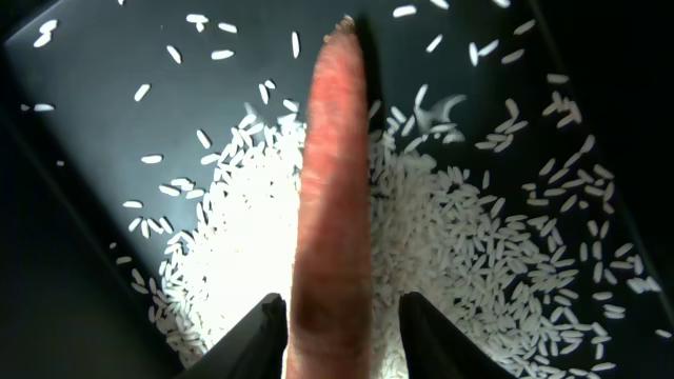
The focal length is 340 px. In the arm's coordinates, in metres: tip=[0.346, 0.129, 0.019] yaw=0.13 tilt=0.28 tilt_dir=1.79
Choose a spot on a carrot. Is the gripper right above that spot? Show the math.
Carrot: pixel (331, 303)
Going straight down, the gripper lands at: (336, 311)
Error right in the image ~ -0.002 m
Error up in the image ~ 0.003 m
Image right, in the arm's axes = (cos(yaw), sin(yaw)) = (cos(0.13), sin(0.13)) = (0.992, 0.130)
Image up, in the arm's axes = (-sin(yaw), cos(yaw)) = (-0.130, 0.992)
Move = error right * image right + error up * image up = -0.002 * (0.992, 0.130) + 0.003 * (-0.130, 0.992) = (-0.002, 0.003) m
New position = tip + move = (0.346, 0.129) + (-0.002, 0.003) = (0.344, 0.132) m
Length of the move = sqrt((-0.002)**2 + 0.003**2) = 0.004 m
Lined up (within 0.02 m)? 0.004 < 0.02, so yes
